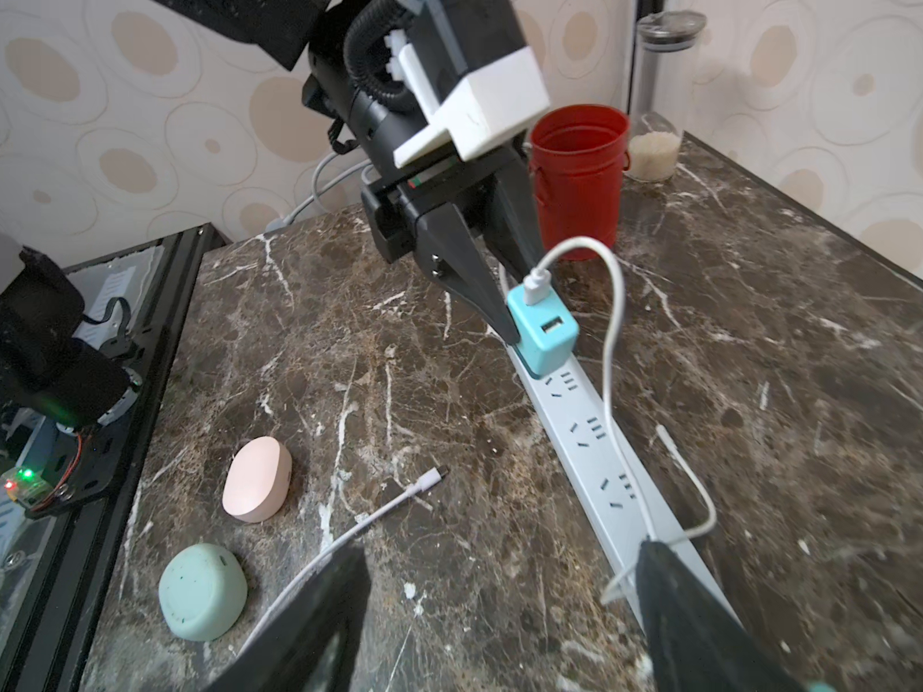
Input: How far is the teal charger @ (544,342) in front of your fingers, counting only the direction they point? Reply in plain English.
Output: It's 11.9 centimetres.
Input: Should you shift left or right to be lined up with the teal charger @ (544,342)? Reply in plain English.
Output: Right.
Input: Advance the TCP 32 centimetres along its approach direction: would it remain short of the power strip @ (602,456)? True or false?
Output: false
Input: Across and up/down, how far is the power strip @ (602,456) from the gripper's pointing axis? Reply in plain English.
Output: The gripper should go 6.7 centimetres to the right and 9.2 centimetres down.
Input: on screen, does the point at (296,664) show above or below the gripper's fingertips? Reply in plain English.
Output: In the frame, the point at (296,664) is below the gripper's fingertips.
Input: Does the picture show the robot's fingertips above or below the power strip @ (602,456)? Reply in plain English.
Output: In the picture, the robot's fingertips are below the power strip @ (602,456).
